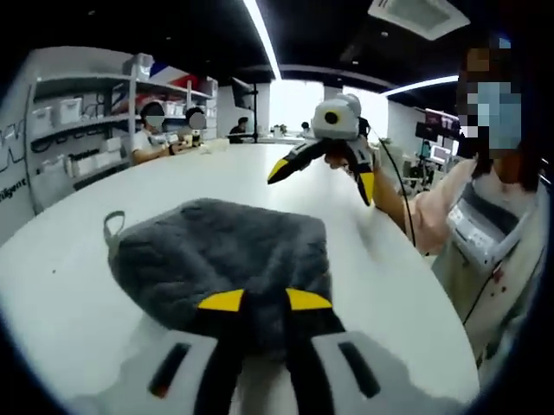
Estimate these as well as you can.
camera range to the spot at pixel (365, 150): 25.7 centimetres
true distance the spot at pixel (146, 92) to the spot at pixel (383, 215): 368.6 centimetres
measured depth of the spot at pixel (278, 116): 517.3 centimetres
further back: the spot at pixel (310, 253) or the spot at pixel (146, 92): the spot at pixel (146, 92)
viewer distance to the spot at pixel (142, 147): 115.3 centimetres
